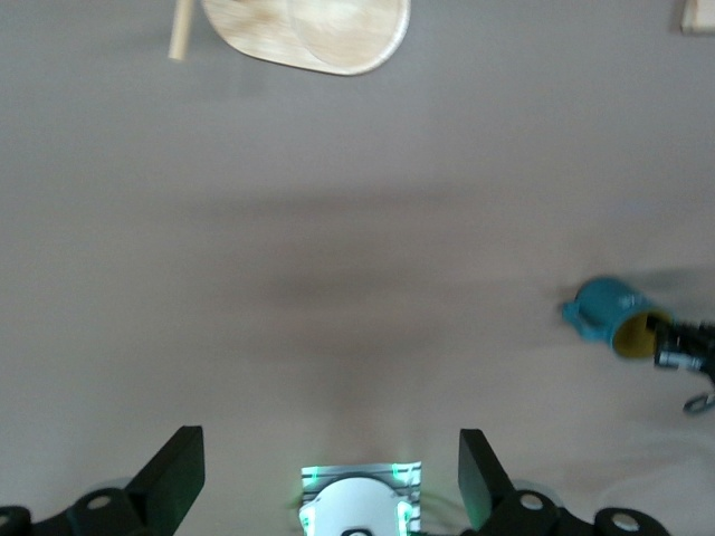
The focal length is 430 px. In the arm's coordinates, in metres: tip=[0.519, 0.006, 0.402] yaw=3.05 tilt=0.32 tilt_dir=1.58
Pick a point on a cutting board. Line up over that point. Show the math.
Cutting board: pixel (349, 38)
Spot straight below the gripper: (339, 194)
Offset right in the picture ≈ 0.017 m
Offset up in the picture ≈ 0.170 m
Picture right, in the arm's axes = (cos(yaw), sin(yaw)) = (cos(3.05), sin(3.05)) = (-0.996, 0.091)
Picture up, in the arm's axes = (-sin(yaw), cos(yaw)) = (-0.091, -0.996)
Move = offset right × picture right + offset up × picture up = 0.017 × (-0.996, 0.091) + 0.170 × (-0.091, -0.996) = (-0.032, -0.168) m
Target = tip + move = (0.519, 0.006) + (-0.032, -0.168) = (0.487, -0.162) m
Length of the move = √((-0.032)² + (-0.168)²) = 0.171 m
Lined up to begin with (within 0.02 m)? 0.171 ≥ 0.02, so no
